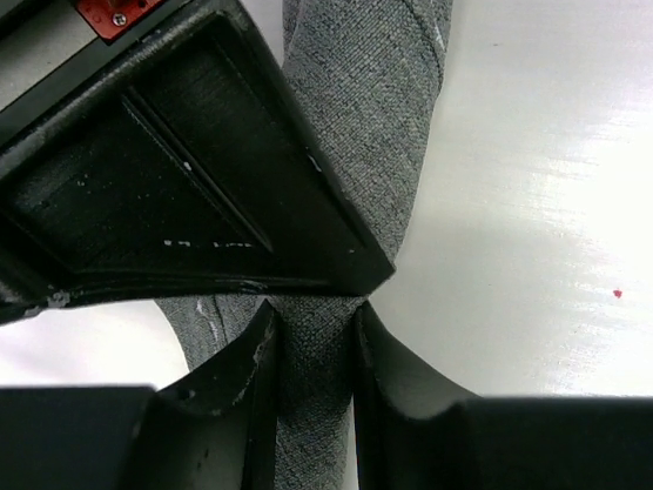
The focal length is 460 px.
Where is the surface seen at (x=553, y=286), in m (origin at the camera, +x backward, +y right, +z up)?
(-0.131, 0.065, -0.012)

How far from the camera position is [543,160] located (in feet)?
0.433

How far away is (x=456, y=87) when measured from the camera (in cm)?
14.1

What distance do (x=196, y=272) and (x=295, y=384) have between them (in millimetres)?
49

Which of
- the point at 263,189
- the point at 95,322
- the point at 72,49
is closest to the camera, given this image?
the point at 72,49

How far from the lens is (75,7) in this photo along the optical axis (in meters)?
0.078

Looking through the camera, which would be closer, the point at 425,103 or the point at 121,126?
the point at 121,126

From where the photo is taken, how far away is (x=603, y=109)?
12.6 centimetres

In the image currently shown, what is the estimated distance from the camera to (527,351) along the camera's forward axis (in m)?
0.134

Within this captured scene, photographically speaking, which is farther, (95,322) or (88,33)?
(95,322)

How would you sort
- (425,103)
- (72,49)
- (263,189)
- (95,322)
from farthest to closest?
(95,322) → (425,103) → (263,189) → (72,49)

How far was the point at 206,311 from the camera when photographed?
0.557 ft

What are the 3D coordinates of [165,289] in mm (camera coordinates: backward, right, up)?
(-98, -35, -10)

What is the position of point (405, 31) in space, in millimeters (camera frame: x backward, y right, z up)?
(-119, 21, 55)

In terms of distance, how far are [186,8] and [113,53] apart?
0.015 meters

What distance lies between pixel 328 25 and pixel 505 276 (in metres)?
0.086

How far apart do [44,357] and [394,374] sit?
0.667 feet

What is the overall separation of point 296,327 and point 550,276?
74mm

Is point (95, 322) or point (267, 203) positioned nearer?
point (267, 203)

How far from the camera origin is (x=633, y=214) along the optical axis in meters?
0.123

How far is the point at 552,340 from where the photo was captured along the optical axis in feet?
0.432

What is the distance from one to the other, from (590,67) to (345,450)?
5.16 inches

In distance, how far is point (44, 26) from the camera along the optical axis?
3.02 inches
